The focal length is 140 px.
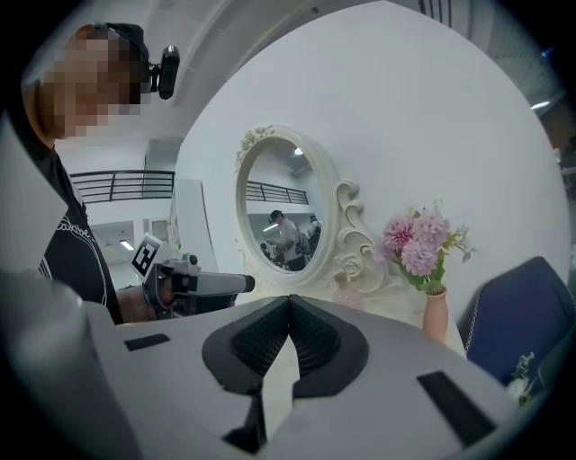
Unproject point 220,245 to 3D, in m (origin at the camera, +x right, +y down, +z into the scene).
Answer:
(-0.513, 0.123, 0.950)

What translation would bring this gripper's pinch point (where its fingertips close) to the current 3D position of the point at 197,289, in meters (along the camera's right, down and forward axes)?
(-0.108, 0.023, 0.038)

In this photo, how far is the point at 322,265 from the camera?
39.9 centimetres

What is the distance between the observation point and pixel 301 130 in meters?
0.439

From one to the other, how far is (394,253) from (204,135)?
180.3 cm

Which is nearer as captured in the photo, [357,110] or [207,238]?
[357,110]

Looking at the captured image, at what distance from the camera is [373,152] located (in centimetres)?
30.8

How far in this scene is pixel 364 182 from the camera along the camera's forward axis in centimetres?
33.5

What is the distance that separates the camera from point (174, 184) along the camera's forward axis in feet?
8.735

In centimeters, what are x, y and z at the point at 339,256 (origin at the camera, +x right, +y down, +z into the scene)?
(14.6, 7.8, 37.2)

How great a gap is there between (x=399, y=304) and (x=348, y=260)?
0.184 metres

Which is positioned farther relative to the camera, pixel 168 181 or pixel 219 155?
pixel 168 181

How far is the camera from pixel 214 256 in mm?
1054

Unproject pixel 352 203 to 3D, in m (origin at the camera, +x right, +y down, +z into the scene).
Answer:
(0.165, -0.067, 0.331)

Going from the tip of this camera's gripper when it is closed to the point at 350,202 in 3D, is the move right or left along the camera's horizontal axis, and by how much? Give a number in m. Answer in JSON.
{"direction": "right", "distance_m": 0.171}

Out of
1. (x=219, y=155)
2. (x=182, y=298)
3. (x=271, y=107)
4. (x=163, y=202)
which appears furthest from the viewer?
(x=163, y=202)

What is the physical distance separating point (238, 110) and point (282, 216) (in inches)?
32.46

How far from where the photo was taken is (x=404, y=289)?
268 mm

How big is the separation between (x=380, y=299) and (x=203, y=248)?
120.3 centimetres

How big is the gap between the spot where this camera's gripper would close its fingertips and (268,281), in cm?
51.9

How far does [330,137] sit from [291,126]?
19.1 cm

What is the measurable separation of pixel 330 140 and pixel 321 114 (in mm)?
118

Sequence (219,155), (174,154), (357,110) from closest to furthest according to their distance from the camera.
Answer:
(357,110) < (219,155) < (174,154)

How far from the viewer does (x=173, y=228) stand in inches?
48.46

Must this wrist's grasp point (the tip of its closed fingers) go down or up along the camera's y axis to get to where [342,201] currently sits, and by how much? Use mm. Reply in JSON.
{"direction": "up", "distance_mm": 128}

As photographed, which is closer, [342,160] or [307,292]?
[342,160]

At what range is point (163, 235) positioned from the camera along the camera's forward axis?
146.7 cm
